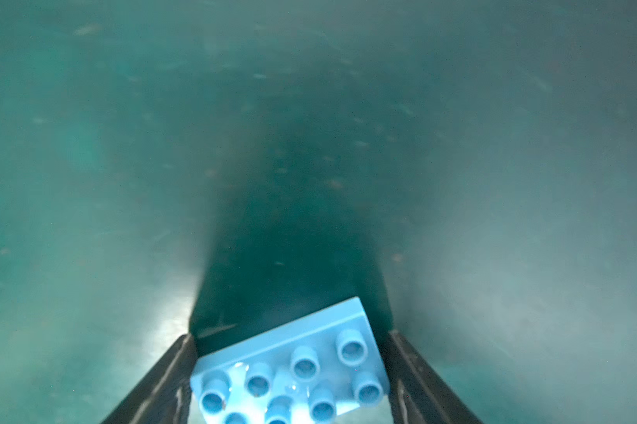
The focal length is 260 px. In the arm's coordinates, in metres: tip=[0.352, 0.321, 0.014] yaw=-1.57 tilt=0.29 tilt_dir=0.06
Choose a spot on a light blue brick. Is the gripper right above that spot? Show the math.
Light blue brick: pixel (293, 372)
Going straight down, the gripper lands at: (282, 353)
Gap right in the image ≈ 0.003 m
Gap up in the image ≈ 0.009 m, ignoring height (the point only appears below the landing spot because of the viewpoint)
Image right, in the arm's axes = (cos(yaw), sin(yaw)) = (cos(-1.57), sin(-1.57)) = (0.001, -1.000)
Image up, in the arm's axes = (-sin(yaw), cos(yaw)) = (1.000, 0.001)
Move = gap right * image right + gap up * image up = 0.003 * (0.001, -1.000) + 0.009 * (1.000, 0.001) = (0.009, -0.003) m
Goal = tip + move = (0.352, 0.321) + (0.009, -0.003) = (0.361, 0.318) m
Length of the move = sqrt(0.009^2 + (-0.003)^2) = 0.009 m
Lined up (within 0.02 m)? 0.009 < 0.02, so yes
